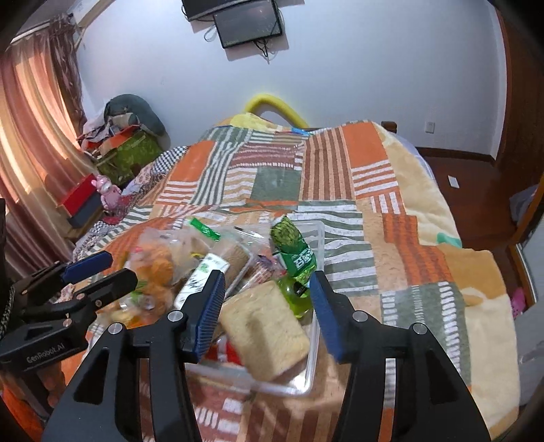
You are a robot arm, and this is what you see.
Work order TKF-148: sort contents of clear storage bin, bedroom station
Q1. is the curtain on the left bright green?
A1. No, the curtain on the left is a reddish-brown or orange tone.

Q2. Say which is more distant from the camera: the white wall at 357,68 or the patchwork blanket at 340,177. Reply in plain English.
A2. Probably the white wall.

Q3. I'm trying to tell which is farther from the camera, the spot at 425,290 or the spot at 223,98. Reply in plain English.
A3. The spot at 223,98 is the farther one.

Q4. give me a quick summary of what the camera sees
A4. A clear bin of packaged items sits on a bed with a patchwork cover, with black gripper parts in the foreground and a curtain and pale wall behind.

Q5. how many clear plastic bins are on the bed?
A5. There is one clear bin on the bed.

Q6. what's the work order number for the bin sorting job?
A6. TKF-148

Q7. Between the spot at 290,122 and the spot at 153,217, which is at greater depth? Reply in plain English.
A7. Farther: the spot at 290,122

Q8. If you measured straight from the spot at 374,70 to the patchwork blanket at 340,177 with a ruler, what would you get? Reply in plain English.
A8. I'd say 115.9 cm.

